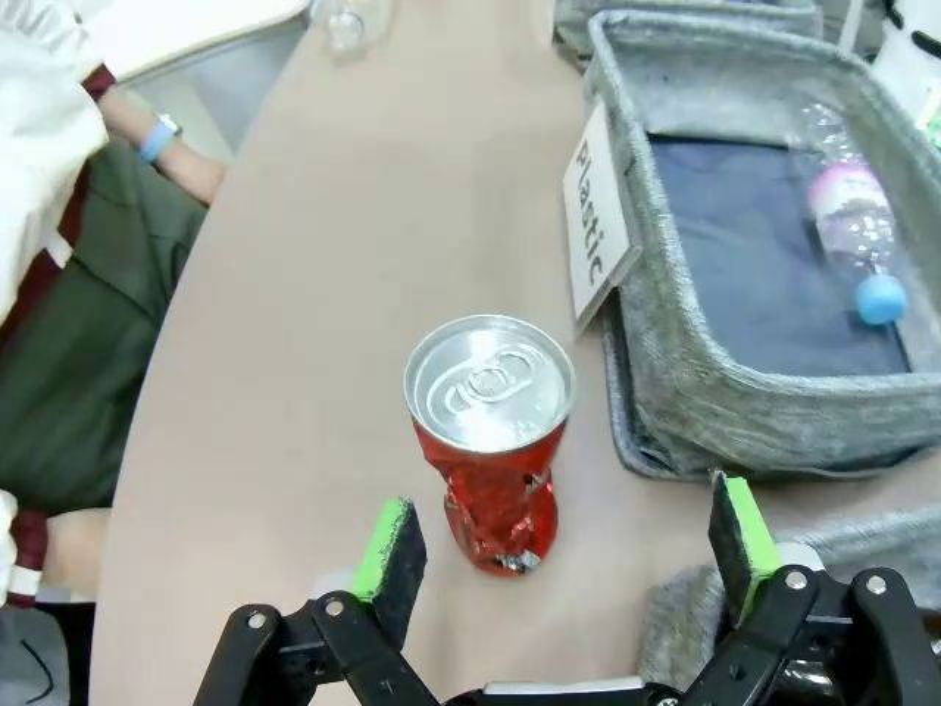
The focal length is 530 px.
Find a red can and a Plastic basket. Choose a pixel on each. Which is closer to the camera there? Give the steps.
Red can: at (487, 440), depth ≈ 14.7 cm
Plastic basket: at (675, 412), depth ≈ 20.8 cm
Compare the depths: 14.7 < 20.8
Answer: red can
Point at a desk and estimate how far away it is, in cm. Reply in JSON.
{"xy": [293, 368], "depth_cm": 31.5}
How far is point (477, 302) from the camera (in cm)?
31.9
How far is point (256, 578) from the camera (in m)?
0.256
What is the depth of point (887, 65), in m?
0.475
